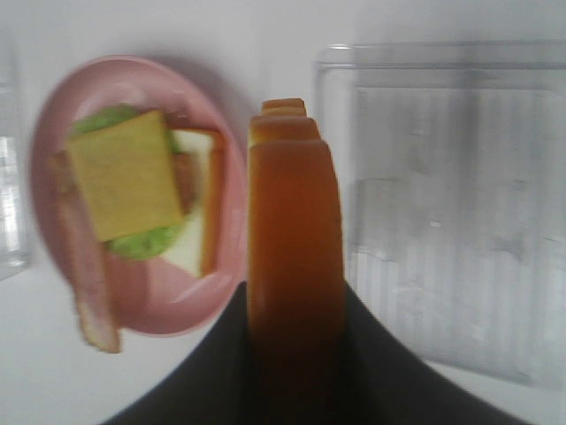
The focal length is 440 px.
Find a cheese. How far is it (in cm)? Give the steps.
Position in the image: (120, 163)
Edge pixels: (113, 126), (141, 231)
Span in pixels = √((141 - 113)² + (231 - 126)²) = 109 px
Actual span ≈ 7.9 cm
Depth = focal length × actual span / span in pixels = 440 × 7.9 / 109 = 31.9 cm
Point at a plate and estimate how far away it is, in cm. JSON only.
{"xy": [160, 300], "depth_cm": 36.0}
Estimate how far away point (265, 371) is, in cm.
8.2
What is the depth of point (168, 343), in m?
0.37
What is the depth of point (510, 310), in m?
0.27
